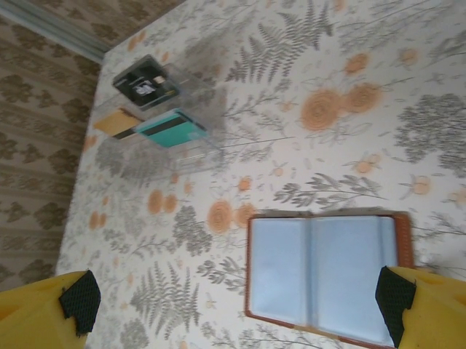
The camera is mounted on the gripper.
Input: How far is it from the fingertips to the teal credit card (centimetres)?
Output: 29.9 cm
